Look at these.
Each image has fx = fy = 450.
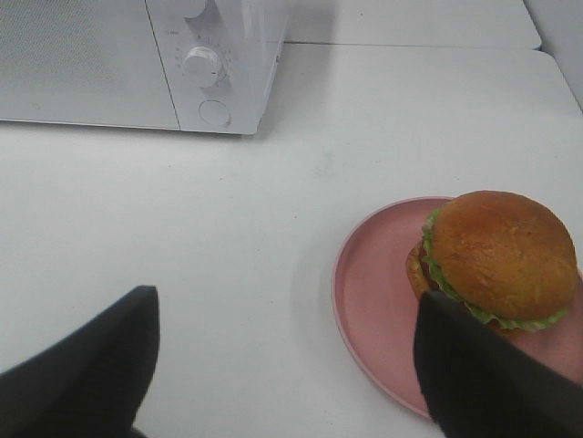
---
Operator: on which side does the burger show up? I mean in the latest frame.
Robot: right
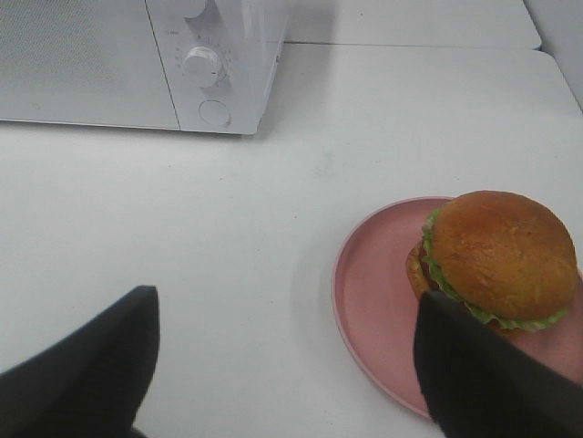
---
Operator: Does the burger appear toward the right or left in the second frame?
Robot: right
